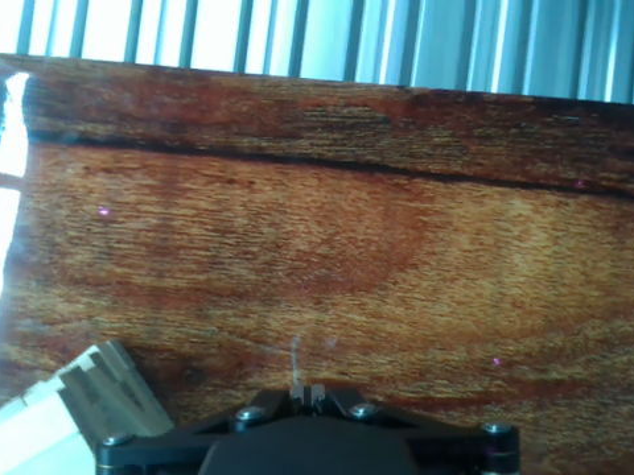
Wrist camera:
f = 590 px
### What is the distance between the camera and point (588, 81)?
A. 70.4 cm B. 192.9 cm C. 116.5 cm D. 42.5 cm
D

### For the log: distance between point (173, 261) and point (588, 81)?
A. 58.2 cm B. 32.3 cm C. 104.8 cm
B

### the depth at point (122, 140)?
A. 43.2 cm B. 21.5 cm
A

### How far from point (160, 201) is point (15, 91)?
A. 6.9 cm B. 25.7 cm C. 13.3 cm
C

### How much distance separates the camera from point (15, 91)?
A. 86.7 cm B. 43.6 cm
B

